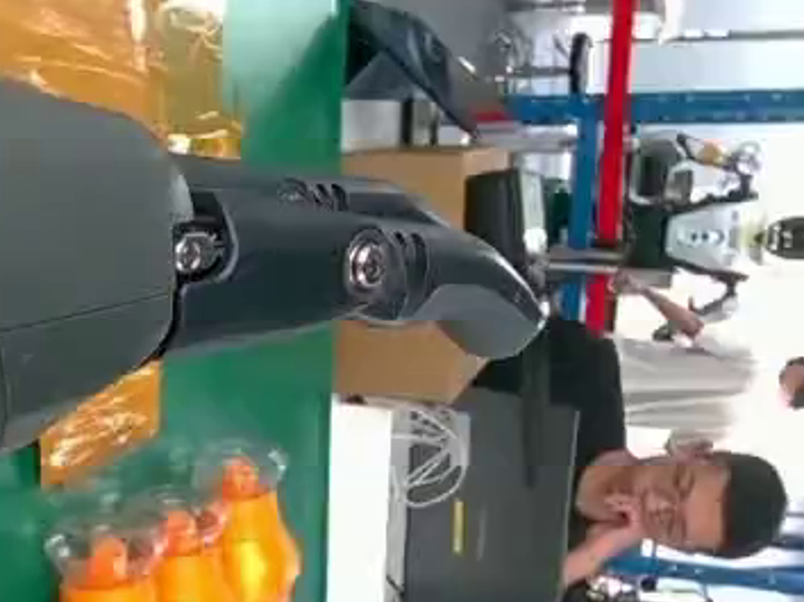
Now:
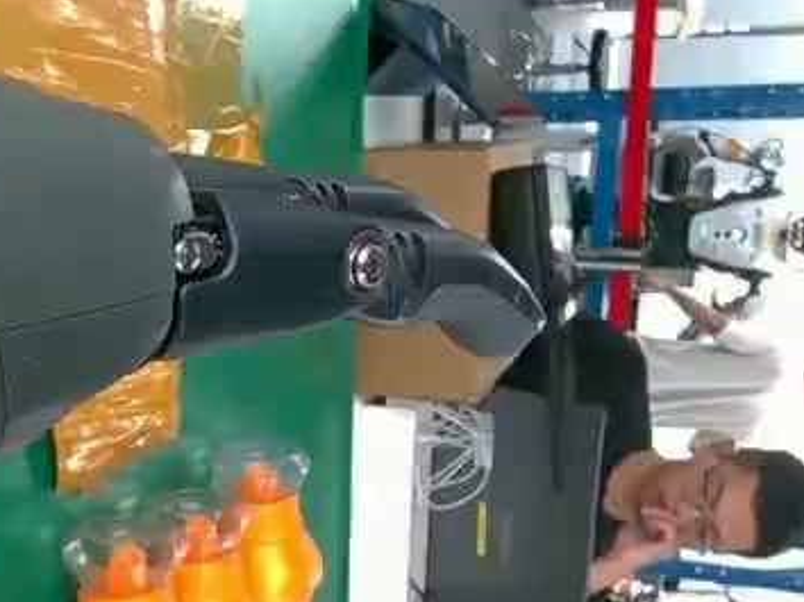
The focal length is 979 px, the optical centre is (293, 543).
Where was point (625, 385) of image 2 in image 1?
[599, 386]
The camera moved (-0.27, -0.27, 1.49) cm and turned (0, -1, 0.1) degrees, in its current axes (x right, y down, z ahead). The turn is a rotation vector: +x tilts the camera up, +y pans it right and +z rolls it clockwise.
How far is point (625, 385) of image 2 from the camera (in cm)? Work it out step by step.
Same point in image 1: (599, 386)
Lens distortion: small
Without the rotation = (599, 386) rotated by (0, 1, -0.1) degrees = (618, 385)
Parallax in x = 618 - 625 = -7 px, too small to triangulate
Depth ≈ 140.0 cm
